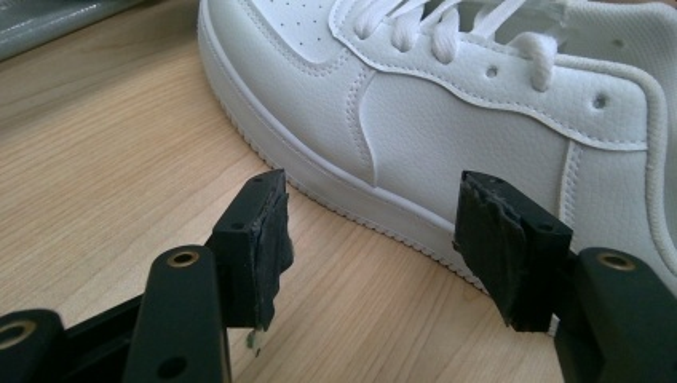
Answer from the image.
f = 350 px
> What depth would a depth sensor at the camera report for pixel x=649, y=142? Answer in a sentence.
It's roughly 100 mm from the lens.
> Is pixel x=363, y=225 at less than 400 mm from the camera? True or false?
true
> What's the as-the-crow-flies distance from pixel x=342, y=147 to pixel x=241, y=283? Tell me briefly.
Approximately 82 mm.
